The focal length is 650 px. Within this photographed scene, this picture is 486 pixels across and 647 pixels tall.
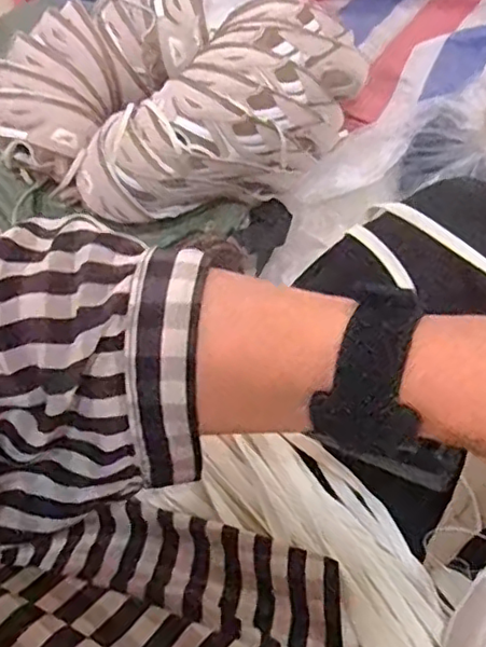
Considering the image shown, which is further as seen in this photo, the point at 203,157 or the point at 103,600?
the point at 203,157

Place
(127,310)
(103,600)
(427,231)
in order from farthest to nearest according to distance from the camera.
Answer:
1. (427,231)
2. (103,600)
3. (127,310)

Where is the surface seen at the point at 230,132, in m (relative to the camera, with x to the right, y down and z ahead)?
(-0.016, -0.247, 0.847)

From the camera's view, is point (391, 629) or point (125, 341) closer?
point (125, 341)

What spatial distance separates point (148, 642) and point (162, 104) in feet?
2.392

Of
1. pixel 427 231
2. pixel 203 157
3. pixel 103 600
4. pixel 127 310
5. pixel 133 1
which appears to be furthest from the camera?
pixel 133 1

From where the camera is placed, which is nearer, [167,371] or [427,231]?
[167,371]

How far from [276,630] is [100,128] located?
77.8cm

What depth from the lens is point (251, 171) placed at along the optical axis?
89.6 cm

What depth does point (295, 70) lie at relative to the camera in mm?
871

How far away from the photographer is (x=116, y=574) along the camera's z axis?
316mm

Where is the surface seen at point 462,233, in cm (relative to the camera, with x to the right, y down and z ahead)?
(14.4, -5.9, 42.4)

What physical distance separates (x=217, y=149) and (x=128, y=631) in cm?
68.4

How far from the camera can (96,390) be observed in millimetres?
228

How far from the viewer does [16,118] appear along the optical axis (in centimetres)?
90.0

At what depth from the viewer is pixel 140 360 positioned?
22.4 cm

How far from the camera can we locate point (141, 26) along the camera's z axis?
969mm

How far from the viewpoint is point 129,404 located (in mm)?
232

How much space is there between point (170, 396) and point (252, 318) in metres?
0.041

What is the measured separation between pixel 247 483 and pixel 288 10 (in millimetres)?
744

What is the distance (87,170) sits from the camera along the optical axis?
2.972ft

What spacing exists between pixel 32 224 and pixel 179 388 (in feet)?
0.296

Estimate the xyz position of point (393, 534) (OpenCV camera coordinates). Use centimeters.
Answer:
(8.7, 12.1, 37.3)
